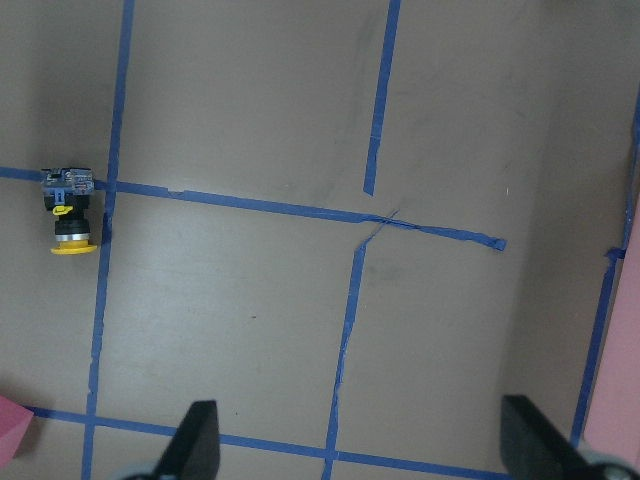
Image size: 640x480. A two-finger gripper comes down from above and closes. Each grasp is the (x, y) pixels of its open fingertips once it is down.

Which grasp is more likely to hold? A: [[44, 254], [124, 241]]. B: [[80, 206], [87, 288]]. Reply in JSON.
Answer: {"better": "A", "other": "finger_hits_object"}

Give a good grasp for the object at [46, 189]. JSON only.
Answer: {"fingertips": [[70, 163], [89, 257]]}

